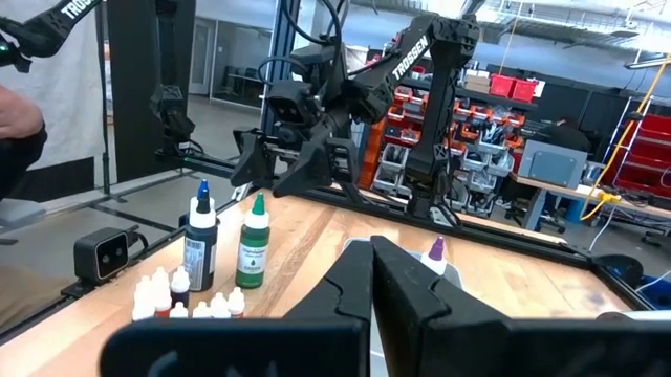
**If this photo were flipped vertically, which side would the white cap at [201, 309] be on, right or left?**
left

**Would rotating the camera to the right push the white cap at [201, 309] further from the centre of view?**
yes

